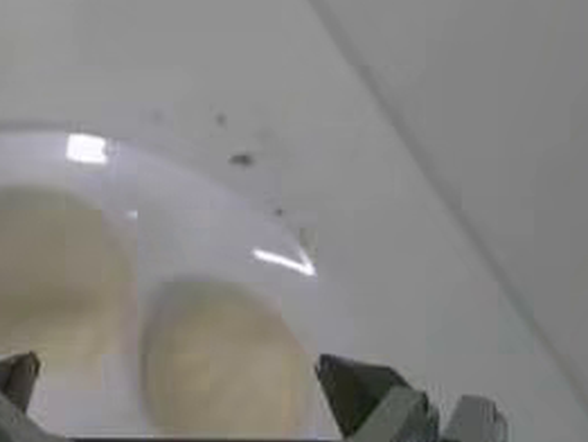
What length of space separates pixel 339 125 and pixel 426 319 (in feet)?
0.405

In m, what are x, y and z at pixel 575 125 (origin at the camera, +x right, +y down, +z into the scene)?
(0.158, -0.056, 0.465)

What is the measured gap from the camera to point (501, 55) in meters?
0.491

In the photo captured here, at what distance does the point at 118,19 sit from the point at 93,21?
0.051 feet

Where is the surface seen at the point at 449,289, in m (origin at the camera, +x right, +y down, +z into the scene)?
(0.086, 0.039, 0.453)

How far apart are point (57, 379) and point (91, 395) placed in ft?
0.054

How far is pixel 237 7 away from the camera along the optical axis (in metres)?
0.454

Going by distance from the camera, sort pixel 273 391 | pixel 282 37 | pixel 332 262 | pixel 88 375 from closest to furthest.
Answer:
pixel 88 375 → pixel 273 391 → pixel 332 262 → pixel 282 37

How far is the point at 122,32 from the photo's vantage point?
0.398m

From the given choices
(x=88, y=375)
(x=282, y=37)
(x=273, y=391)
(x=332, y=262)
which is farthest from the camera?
(x=282, y=37)

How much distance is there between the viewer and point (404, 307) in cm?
42.9

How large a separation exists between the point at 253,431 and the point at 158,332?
6.3 centimetres

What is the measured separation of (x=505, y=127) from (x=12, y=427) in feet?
1.339

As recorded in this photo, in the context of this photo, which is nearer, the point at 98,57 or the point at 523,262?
the point at 98,57

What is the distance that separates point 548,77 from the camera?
1.549 ft

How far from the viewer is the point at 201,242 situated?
1.209ft

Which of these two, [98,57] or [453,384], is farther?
[453,384]

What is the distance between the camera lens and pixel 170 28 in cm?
41.8

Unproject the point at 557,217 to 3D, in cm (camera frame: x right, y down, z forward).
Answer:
(15.4, -0.3, 48.5)

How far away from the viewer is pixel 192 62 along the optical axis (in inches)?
16.39

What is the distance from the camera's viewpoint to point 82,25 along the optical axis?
38.4 cm

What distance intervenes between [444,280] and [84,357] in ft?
0.742

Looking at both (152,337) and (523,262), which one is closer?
(152,337)
